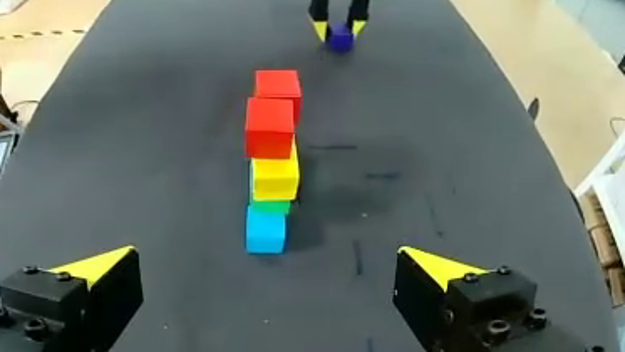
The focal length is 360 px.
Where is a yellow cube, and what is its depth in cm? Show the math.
Pixel: (275, 178)
Edges: (252, 169), (299, 169)
Apparent size = 299 - 252 = 47 px
Actual size: about 3.1 cm
Depth = focal length * actual size / apparent size = 360 * 3.1 / 47 = 23.7 cm
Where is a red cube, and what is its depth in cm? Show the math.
Pixel: (267, 128)
Edges: (269, 99), (269, 158)
Apparent size = 158 - 99 = 59 px
Actual size: about 3.9 cm
Depth = focal length * actual size / apparent size = 360 * 3.9 / 59 = 23.8 cm
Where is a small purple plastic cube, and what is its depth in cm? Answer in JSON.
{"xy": [342, 39], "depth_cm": 47.7}
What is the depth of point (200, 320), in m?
0.24
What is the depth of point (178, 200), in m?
0.32
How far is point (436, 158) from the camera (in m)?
0.36
